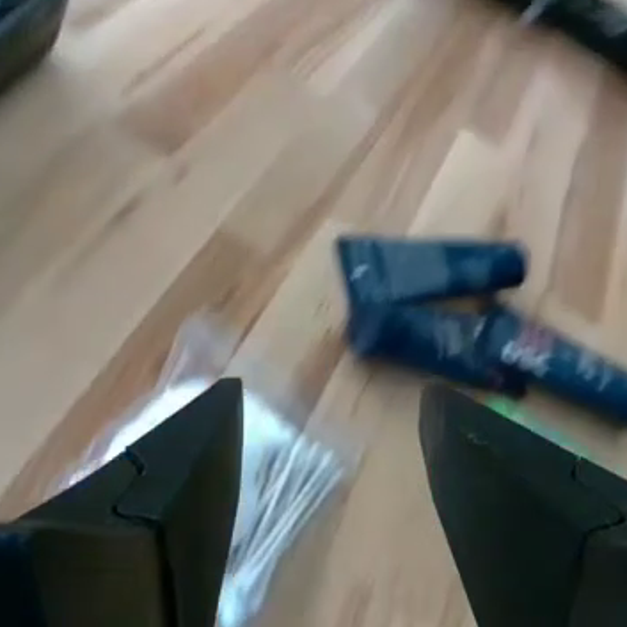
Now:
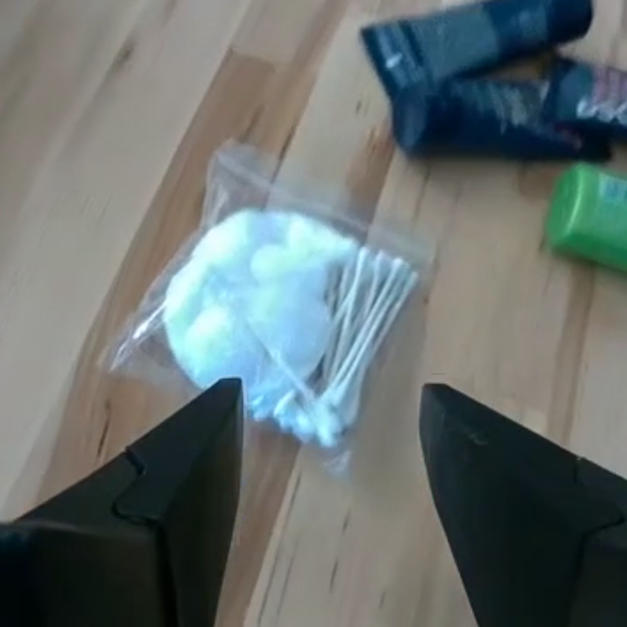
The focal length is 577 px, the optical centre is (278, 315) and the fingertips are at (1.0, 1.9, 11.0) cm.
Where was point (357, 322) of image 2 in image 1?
[280, 509]
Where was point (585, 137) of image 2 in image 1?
[506, 377]
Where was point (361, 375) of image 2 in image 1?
[273, 565]
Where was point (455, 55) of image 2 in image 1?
[412, 282]
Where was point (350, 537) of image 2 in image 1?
out of view
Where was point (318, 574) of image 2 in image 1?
out of view
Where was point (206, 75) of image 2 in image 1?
[196, 245]
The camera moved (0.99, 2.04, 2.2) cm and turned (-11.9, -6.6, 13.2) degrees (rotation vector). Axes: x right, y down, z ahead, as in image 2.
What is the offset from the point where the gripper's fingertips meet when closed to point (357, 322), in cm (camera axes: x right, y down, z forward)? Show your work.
Same point in image 1: (280, 509)
Lens distortion: small
Without the rotation = (280, 509) rotated by (11.9, 6.6, -13.2) degrees = (374, 372)
Parallax in y = 372 - 322 = 50 px
Pixels from centre = 372 - 315 = 57 px
Depth = (focal length * move down - pixels from centre * move ahead) / parallax = (577 * 2.04 - 57 * 2.2) / 50 = (1177.08 - 125.4) / 50 = 1051.68 / 50 = 21.0 cm
Right of the camera = (x - centre x) * depth / focal length = (357 - 278) * 21.0 / 577 = 2.9 cm
Down from the camera = (y - centre y) * depth / focal length = (322 - 315) * 21.0 / 577 = 0.3 cm
Offset = (right, down, depth) - fingertips = (2.9, 0.3, 21.0) - (1.0, 1.9, 11.0) = (1.9, -1.6, 10.0) cm
Between the fingers? no
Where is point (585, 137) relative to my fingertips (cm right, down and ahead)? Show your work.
Same point in image 1: (506, 377)
Lens distortion: small
Without the rotation = (506, 377) rotated by (11.9, 6.6, -13.2) degrees = (584, 192)
Parallax in y = 192 - 137 = 55 px
Pixels from centre = 192 - 315 = -123 px
Depth = (focal length * move down - pixels from centre * move ahead) / parallax = (577 * 2.04 - (-123) * 2.2) / 55 = (1177.08 - (-270.6)) / 55 = 1447.68 / 55 = 26.3 cm
Right of the camera: about 14.1 cm
Down from the camera: about -8.2 cm
Offset = (right, down, depth) - fingertips = (14.1, -8.2, 26.3) - (1.0, 1.9, 11.0) = (13.1, -10.1, 15.3) cm
Between the fingers? no
